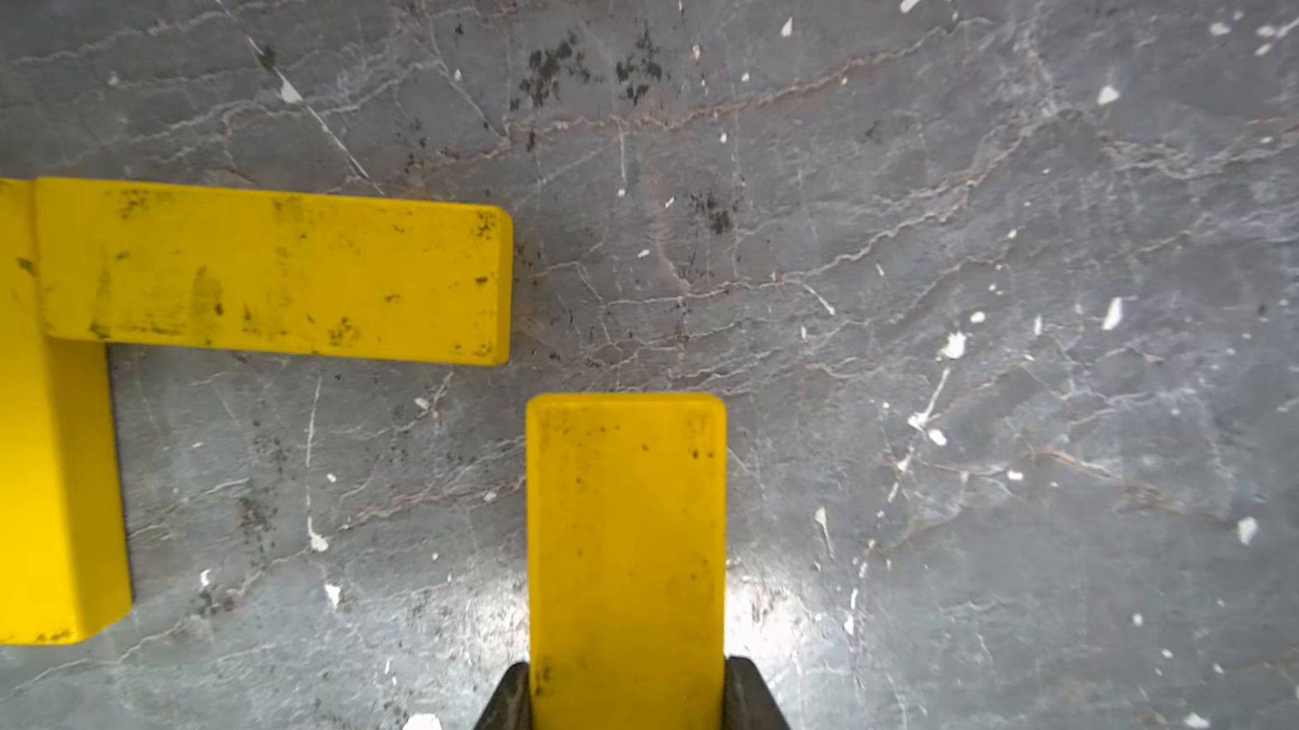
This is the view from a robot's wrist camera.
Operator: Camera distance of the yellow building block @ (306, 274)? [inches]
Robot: around 4.3 inches
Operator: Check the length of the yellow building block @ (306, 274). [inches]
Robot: around 3.6 inches
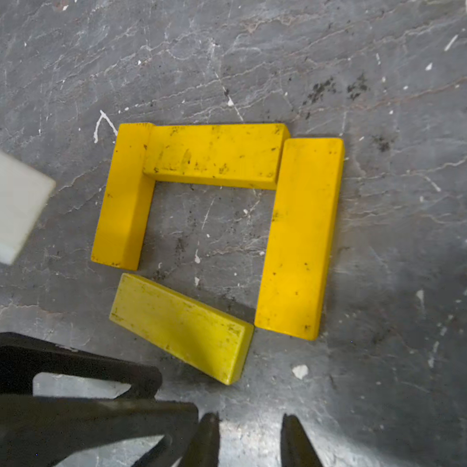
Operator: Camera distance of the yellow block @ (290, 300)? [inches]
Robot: around 5.4 inches
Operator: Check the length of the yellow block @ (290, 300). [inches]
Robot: around 3.5 inches
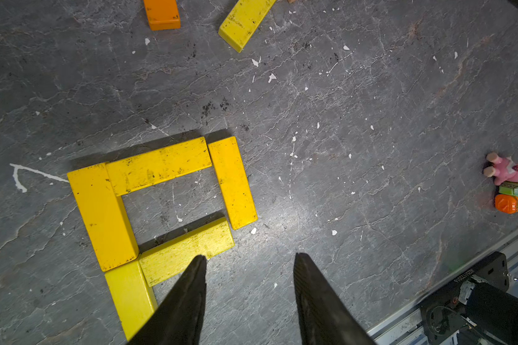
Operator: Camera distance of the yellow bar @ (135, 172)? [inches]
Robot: around 7.5 inches
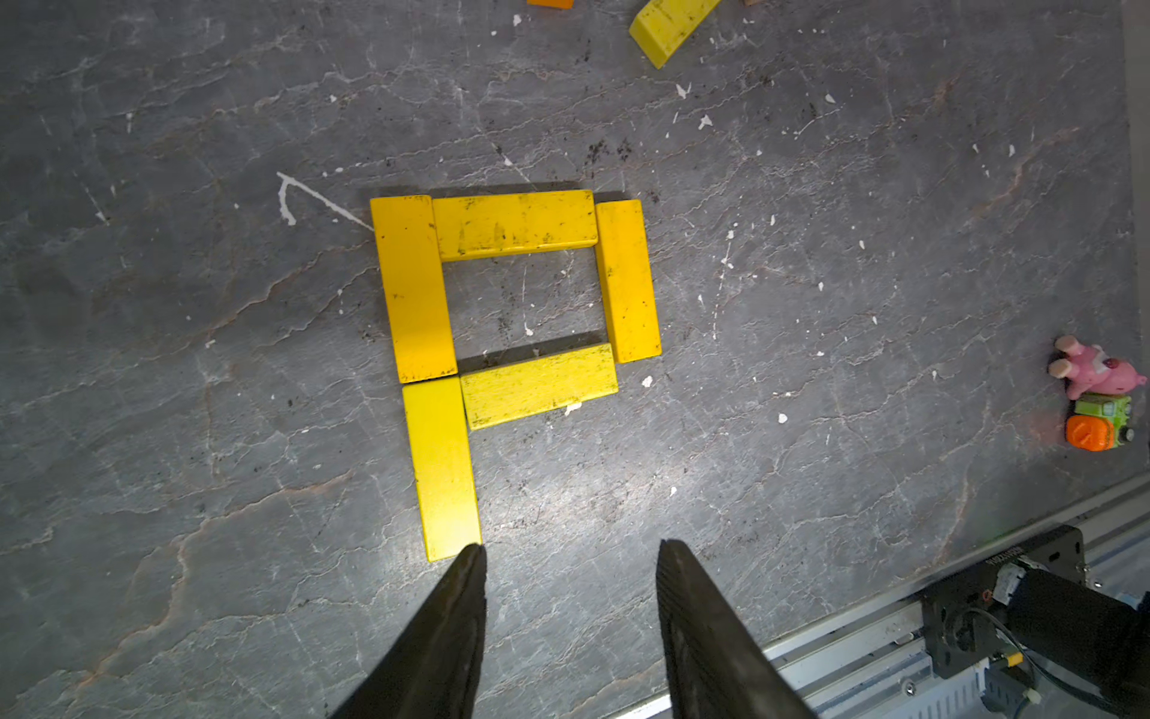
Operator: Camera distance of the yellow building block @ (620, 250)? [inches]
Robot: around 9.4 inches
